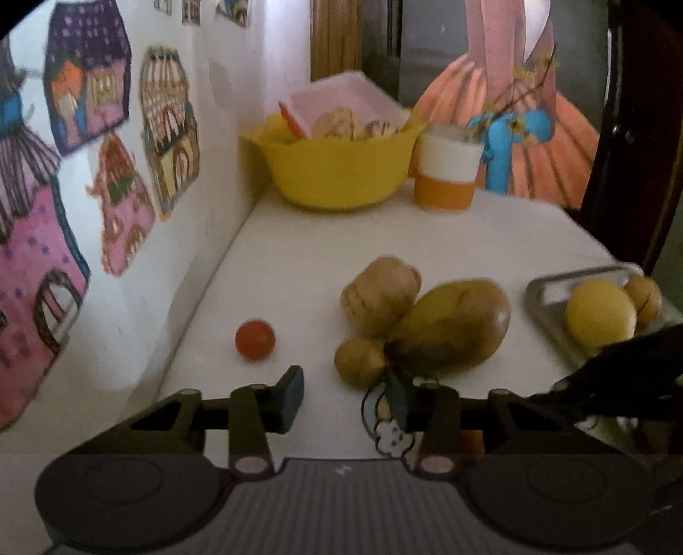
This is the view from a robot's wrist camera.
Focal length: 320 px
Query: Along the viewing direction, how far away is the lemon, in cm?
Result: The lemon sits about 16.0 cm away.
Query: Which one's nearer, the little red tomato or the white bench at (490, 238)?
Result: The little red tomato is closer.
Query: Estimate the distance that separates the lemon at (600, 314) and the house drawings at (167, 127). (in cm)
Result: Approximately 29.5 cm.
